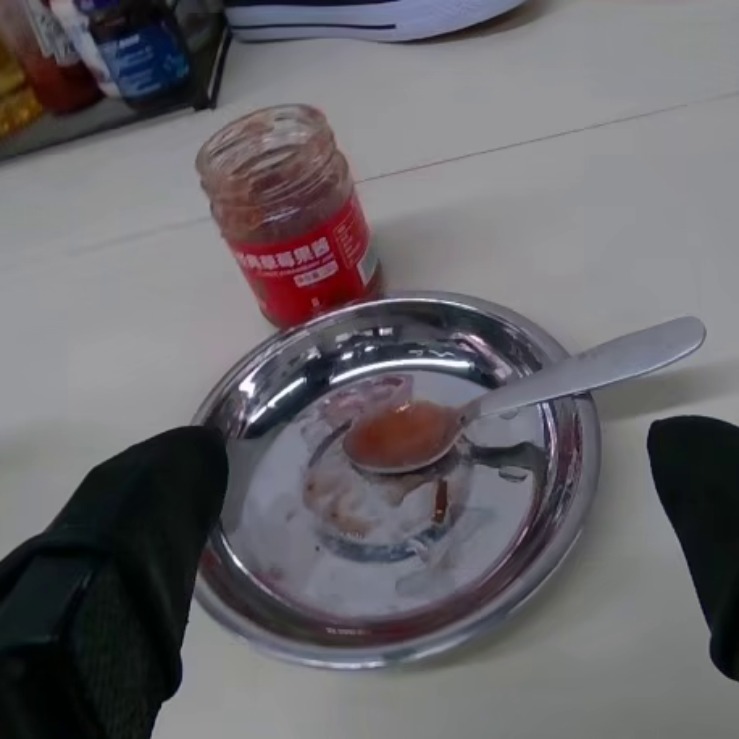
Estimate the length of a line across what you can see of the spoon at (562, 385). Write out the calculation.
Actual size: about 12.5 cm
Opposite edges: (348, 457), (703, 338)
Size in the image = sqrt((703 - 348)^2 + (457 - 338)^2) = 374 px
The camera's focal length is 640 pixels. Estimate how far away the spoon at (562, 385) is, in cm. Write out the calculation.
Depth = focal length * actual size / size in the image = 640 * 12.5 / 374 = 21.4 cm
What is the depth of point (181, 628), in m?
0.08
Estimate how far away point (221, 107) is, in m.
0.47
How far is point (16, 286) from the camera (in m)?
0.38
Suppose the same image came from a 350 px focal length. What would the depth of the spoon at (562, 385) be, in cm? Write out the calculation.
Depth = focal length * actual size / size in the image = 350 * 12.5 / 374 = 11.7 cm
